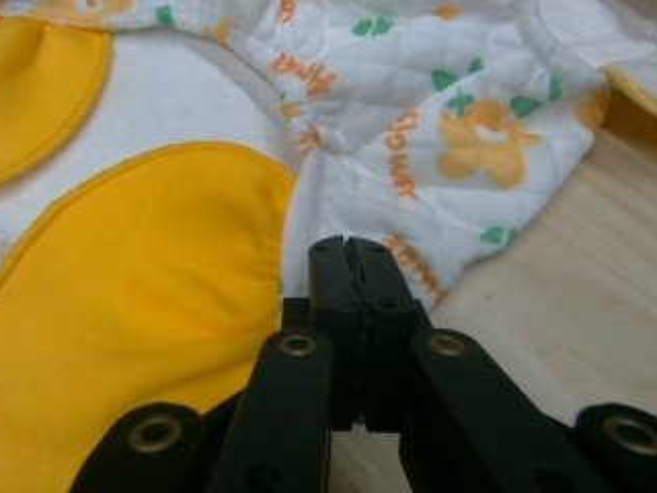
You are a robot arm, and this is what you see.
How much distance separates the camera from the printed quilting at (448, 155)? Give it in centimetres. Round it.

12 cm

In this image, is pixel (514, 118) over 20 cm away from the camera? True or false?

False

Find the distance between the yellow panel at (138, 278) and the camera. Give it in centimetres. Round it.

11 cm

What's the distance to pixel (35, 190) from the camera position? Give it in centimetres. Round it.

12 cm

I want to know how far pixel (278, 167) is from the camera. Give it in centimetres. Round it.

10 cm

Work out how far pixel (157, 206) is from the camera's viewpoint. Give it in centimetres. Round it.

11 cm

